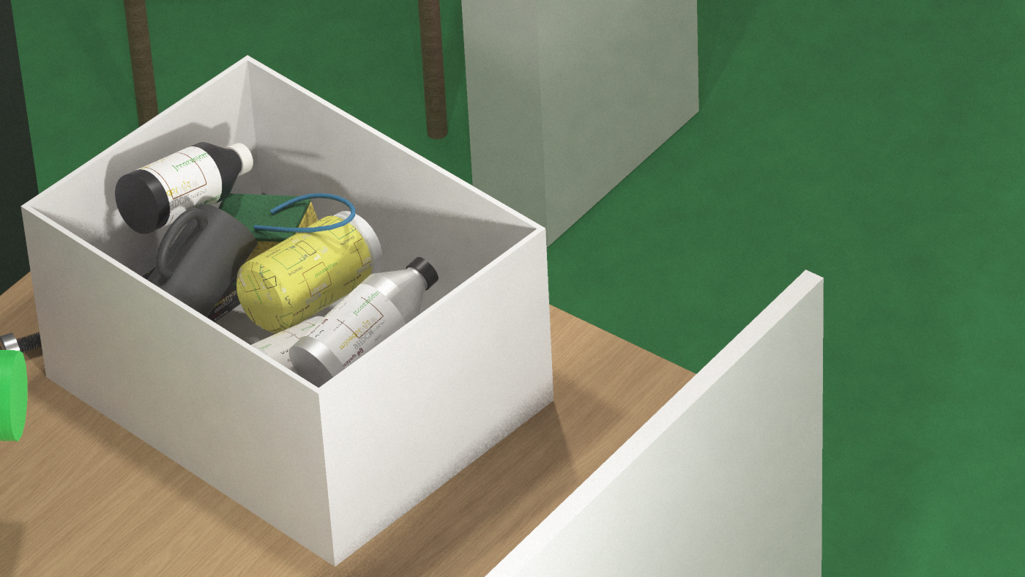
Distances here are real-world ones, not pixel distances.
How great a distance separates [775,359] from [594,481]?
0.876 feet

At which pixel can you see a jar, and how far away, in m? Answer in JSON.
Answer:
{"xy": [307, 272], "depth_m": 4.271}

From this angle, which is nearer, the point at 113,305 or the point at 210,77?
the point at 113,305

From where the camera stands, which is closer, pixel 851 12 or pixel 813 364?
pixel 813 364

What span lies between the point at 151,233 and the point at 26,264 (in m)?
0.589

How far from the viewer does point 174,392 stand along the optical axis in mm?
4253

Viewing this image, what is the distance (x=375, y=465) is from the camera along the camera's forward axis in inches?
164.74

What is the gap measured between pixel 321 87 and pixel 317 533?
6.372 feet

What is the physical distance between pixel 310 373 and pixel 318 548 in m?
0.163

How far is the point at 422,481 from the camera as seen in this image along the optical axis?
4.256 metres

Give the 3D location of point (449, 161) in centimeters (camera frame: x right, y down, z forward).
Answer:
(-8.3, -16.7, 594.8)

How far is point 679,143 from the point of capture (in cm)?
595.7

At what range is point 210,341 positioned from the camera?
4.153m

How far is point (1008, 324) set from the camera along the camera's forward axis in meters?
5.665

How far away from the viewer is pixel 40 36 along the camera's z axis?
618.4 centimetres

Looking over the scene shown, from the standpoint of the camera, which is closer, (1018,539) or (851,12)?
(1018,539)

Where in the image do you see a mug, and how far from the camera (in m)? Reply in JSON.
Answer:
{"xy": [201, 256], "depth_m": 4.285}

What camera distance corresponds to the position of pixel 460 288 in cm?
416.2

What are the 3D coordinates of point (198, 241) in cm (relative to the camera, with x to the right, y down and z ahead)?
(-29.8, -4.5, 429.1)
